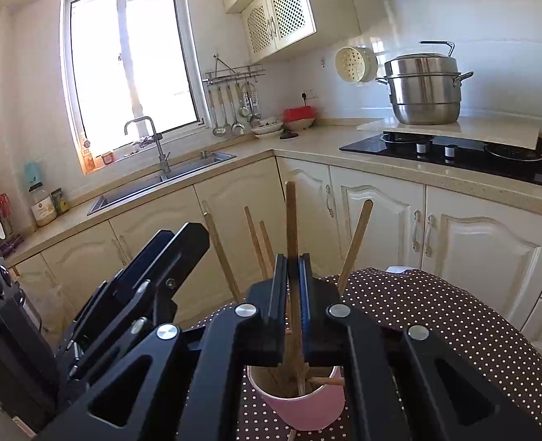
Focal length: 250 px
> Measure the straight-line distance from the dotted tablecloth at pixel [435, 322] to the pink cup at pixel [305, 405]. No need to be exact. Say it as you would aloud.
twenty-three centimetres
> Work out how far the pink cup at pixel [305, 405] is from the camera's viewpoint. No need to be exact. Say it as you would aloud.
seventeen centimetres
> Depth to the dotted tablecloth at pixel [435, 322], please. No need to be exact. Say it as you would aloud.
twenty-eight centimetres
> Range to the spot at [197, 95]? No need to be exact. Say it as you would aloud.
one hundred fifty-four centimetres
> The spot at [277, 134] is how far from the spot at [116, 252]? No need to be exact. Say it as you would aloud.
one hundred twenty centimetres
> From this vantage point, how far off is the spot at [146, 32]? No need to be exact. Say it as you would aloud.
one hundred twenty-four centimetres
> please estimate depth for the spot at [277, 134]
No need to be exact. Say it as you would aloud.
one hundred sixty centimetres
> How far off is the spot at [299, 92] from whoever took this picture? No need to be exact. Say it as you would aloud.
one hundred seventy-three centimetres
